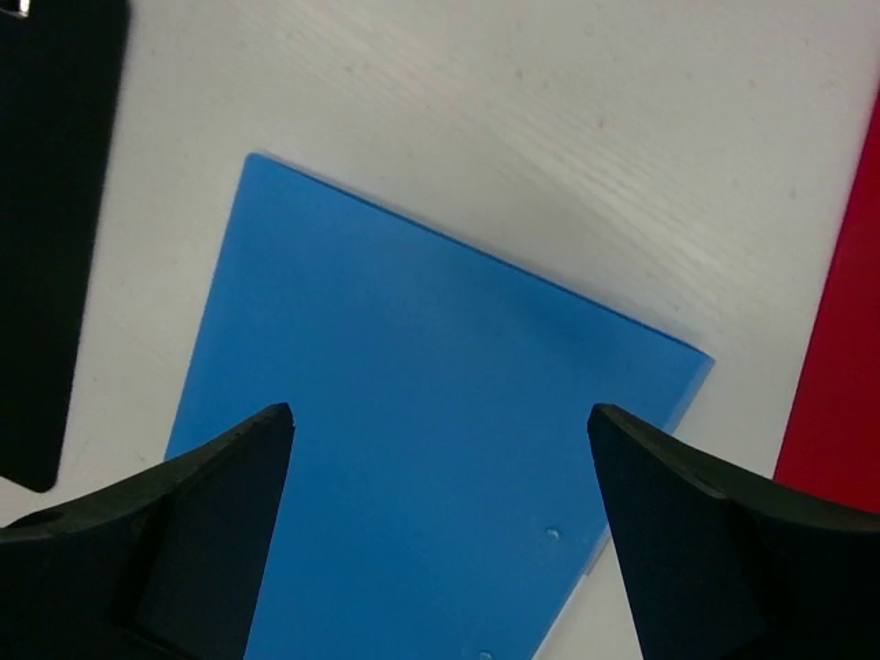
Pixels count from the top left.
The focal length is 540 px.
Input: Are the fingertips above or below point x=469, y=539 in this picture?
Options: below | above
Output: above
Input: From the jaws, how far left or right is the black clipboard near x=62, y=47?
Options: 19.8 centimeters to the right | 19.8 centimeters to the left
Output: 19.8 centimeters to the left
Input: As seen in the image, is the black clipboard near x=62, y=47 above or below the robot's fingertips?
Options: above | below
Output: above
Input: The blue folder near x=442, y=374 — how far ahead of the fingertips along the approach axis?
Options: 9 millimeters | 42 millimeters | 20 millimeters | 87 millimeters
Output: 87 millimeters
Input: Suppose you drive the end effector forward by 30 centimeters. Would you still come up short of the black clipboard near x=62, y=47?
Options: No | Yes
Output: No
